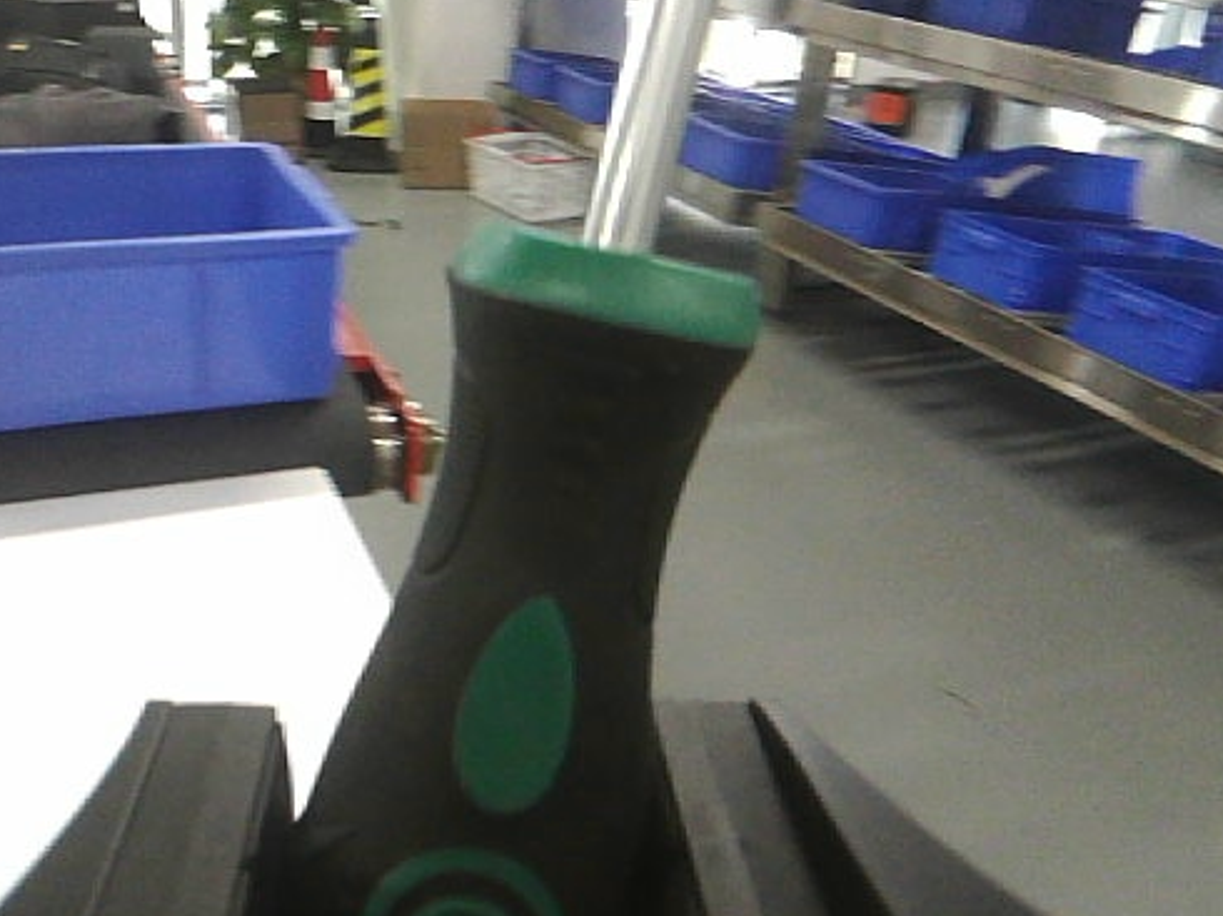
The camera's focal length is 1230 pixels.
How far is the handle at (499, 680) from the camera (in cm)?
10.0
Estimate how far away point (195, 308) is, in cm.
108.7
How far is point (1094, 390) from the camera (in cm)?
246.6
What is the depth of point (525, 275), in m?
0.093
